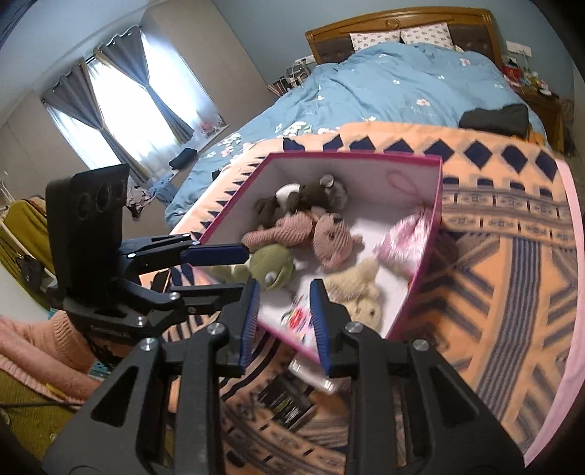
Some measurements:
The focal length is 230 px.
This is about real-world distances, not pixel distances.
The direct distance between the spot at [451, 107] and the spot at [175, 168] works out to 241.9 cm.
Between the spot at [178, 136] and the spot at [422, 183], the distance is 261.5 cm.
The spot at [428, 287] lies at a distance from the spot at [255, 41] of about 293.6 cm.
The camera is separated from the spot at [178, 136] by 222.2 cm.
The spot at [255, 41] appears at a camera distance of 196.7 cm.
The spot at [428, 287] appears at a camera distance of 22.7 cm.
